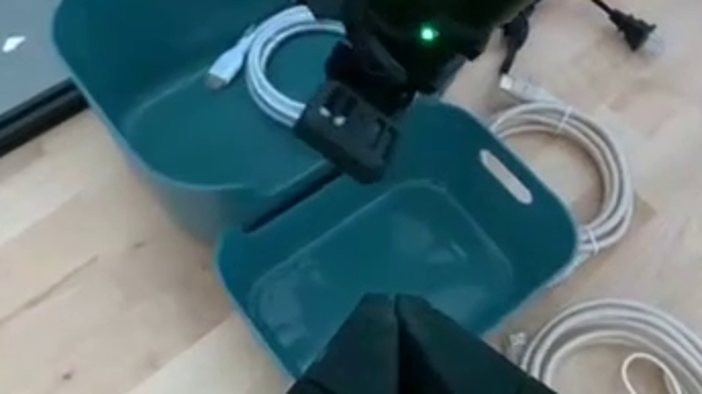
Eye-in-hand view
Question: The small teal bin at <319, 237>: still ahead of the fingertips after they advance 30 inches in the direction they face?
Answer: no

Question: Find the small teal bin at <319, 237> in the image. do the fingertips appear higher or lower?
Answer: lower

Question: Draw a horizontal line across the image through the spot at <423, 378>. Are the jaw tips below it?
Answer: no

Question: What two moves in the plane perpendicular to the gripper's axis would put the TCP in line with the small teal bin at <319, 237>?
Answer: left: 1.7 centimetres / down: 13.4 centimetres

